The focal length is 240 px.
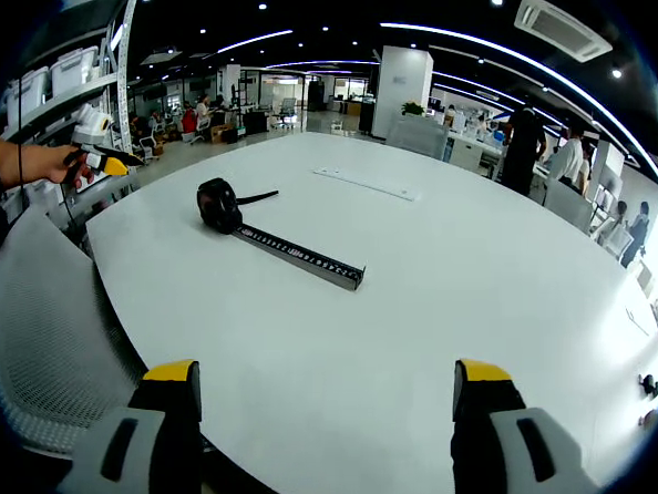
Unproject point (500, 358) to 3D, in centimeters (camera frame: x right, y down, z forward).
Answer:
(21.6, 13.8, 21.1)

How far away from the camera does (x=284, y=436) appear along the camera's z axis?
0.150 metres

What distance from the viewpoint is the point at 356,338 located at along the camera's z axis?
240mm

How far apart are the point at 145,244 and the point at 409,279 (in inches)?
18.23

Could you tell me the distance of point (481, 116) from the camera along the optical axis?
155.16 inches

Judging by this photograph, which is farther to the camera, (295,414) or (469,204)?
(469,204)

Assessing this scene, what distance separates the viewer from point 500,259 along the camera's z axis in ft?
1.231

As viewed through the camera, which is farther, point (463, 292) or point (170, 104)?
point (170, 104)

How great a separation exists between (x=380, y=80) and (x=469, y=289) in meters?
4.670

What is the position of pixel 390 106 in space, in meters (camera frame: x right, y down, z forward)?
(1.150, -2.637, 3.717)

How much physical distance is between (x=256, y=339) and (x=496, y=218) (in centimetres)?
65.2

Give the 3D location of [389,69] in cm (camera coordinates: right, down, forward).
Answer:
(113.3, -335.9, 336.0)

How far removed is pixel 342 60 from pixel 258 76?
2.150 metres

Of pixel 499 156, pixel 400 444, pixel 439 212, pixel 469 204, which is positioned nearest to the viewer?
pixel 400 444

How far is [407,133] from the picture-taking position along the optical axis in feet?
4.805

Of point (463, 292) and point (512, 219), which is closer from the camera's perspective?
point (463, 292)

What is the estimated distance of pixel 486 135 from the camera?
9.542 feet

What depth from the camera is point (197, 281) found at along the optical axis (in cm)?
28.6

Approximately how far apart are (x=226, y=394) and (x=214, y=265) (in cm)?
19.5

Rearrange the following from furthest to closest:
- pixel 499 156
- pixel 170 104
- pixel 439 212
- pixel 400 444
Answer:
pixel 170 104, pixel 499 156, pixel 439 212, pixel 400 444

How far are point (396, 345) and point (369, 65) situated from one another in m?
6.146

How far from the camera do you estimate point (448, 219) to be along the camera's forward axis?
0.483 meters

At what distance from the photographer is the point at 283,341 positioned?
0.758 ft
